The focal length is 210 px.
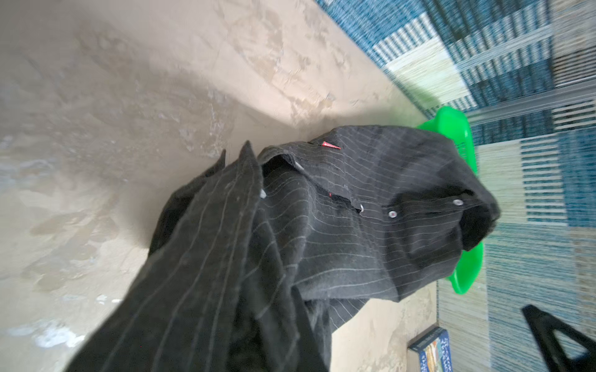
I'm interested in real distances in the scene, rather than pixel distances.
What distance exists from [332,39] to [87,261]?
44.2cm

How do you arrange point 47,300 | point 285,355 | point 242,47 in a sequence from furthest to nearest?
point 242,47 > point 47,300 > point 285,355

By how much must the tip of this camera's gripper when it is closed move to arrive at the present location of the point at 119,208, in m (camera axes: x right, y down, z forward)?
(-0.142, -0.028, 0.084)

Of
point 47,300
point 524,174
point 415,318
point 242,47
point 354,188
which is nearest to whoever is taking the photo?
point 47,300

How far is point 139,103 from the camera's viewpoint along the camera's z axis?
0.193 metres

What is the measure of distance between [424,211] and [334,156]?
203 millimetres

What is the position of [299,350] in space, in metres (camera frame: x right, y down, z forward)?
(0.004, 0.049, 0.063)

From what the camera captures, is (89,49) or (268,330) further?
(89,49)

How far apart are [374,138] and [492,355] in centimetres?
63.4

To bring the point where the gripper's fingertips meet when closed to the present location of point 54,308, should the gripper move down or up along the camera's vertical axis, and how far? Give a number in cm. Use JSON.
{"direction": "down", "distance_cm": 3.8}

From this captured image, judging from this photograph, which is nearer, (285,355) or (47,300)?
(285,355)

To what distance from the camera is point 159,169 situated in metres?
0.198

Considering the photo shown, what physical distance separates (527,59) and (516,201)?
32.6 centimetres

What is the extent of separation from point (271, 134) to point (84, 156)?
186 millimetres

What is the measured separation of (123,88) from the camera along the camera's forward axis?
0.186 m

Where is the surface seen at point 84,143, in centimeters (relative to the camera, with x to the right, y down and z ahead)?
(-16.3, -2.7, 16.8)

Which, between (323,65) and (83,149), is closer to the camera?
(83,149)

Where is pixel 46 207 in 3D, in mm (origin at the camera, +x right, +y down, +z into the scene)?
(-176, 19, 153)

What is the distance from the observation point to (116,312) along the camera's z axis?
2.54 inches

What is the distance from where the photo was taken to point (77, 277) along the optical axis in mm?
160

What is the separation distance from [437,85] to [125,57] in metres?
0.679

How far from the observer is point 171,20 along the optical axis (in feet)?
0.704

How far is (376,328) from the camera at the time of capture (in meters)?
0.402

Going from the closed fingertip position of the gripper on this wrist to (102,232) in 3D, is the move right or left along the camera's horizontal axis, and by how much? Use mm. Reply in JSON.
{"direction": "left", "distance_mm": 149}

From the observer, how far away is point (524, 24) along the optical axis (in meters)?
0.390

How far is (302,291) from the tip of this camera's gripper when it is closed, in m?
0.090

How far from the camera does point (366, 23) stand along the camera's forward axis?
420 mm
